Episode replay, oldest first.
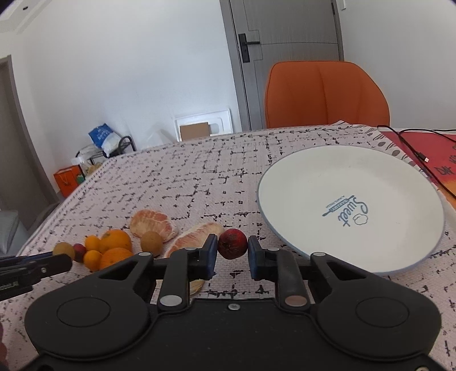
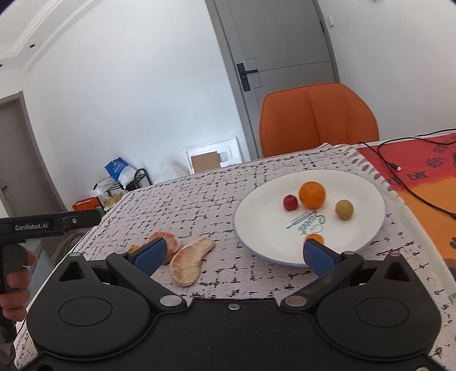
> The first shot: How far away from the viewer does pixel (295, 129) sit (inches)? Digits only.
17.2
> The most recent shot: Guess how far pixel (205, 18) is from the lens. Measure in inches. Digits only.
49.9
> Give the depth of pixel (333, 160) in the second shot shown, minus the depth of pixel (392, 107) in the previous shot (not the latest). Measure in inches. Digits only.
-16.5
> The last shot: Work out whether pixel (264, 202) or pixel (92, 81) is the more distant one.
pixel (92, 81)
